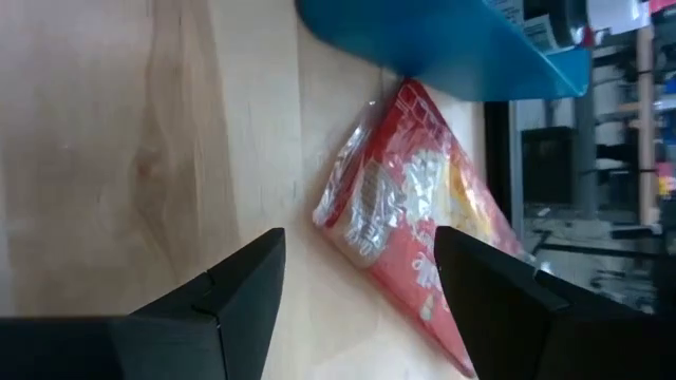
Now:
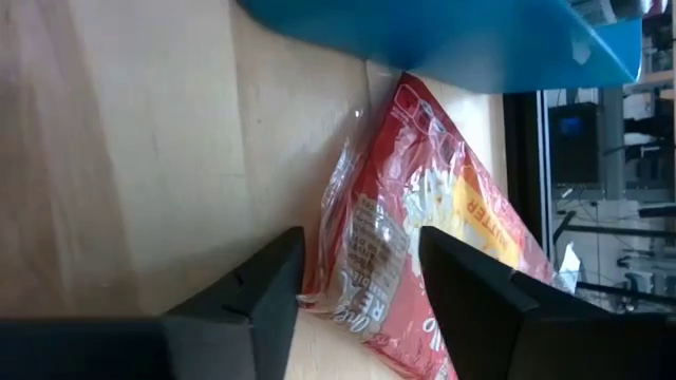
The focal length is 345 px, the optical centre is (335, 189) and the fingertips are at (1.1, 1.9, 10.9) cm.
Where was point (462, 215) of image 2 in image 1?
[448, 189]
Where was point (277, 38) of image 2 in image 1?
[324, 46]
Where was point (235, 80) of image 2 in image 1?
[297, 74]
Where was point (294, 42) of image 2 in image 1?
[335, 50]
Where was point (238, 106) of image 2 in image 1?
[299, 92]
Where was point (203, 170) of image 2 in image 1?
[277, 136]
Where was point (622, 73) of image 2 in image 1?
[571, 91]
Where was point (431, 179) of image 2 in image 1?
[425, 157]
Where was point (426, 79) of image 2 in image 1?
[424, 84]
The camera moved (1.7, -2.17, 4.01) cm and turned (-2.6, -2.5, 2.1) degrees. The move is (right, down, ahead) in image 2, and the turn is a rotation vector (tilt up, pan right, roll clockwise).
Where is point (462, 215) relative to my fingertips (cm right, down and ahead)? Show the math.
In image 1: (448, 189)
Lens distortion: small
Without the rotation = (448, 189) rotated by (2.6, 2.5, -2.1) degrees = (465, 169)
Parallax in y = 169 - 215 = -46 px
Pixels from centre = 169 - 189 = -20 px
Depth = (focal length × move down - pixels from centre × move ahead) / parallax = (345 × (-2.17) - (-20) × 4.01) / (-46) = (-748.65 - (-80.2)) / (-46) = -668.45 / (-46) = 14.5 cm
Right of the camera = (x - centre x) × depth / focal length = (462 - 335) × 14.5 / 345 = 5.3 cm
Down from the camera = (y - centre y) × depth / focal length = (215 - 189) × 14.5 / 345 = 1.1 cm
From the fingertips = (right, down, depth) - fingertips = (5.3, 1.1, 14.5) - (1.1, 1.9, 10.9) = (4.2, -0.8, 3.6) cm
Would the fingertips close on that exact spot? no
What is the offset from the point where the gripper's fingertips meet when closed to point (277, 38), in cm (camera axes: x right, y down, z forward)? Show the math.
In image 1: (324, 46)
Lens distortion: small
Without the rotation = (324, 46) rotated by (2.6, 2.5, -2.1) degrees = (333, 28)
Parallax in x = 333 - 277 = 56 px
Pixels from centre = 333 - 335 = -2 px
Depth = (focal length × move right - pixels from centre × move ahead) / parallax = (345 × 1.7 - (-2) × 4.01) / 56 = (586.5 - (-8.02)) / 56 = 594.52 / 56 = 10.6 cm
Right of the camera = (x - centre x) × depth / focal length = (277 - 335) × 10.6 / 345 = -1.8 cm
Down from the camera = (y - centre y) × depth / focal length = (38 - 189) × 10.6 / 345 = -4.6 cm
From the fingertips = (right, down, depth) - fingertips = (-1.8, -4.6, 10.6) - (1.1, 1.9, 10.9) = (-2.9, -6.5, -0.3) cm
Would the fingertips close on that exact spot? no
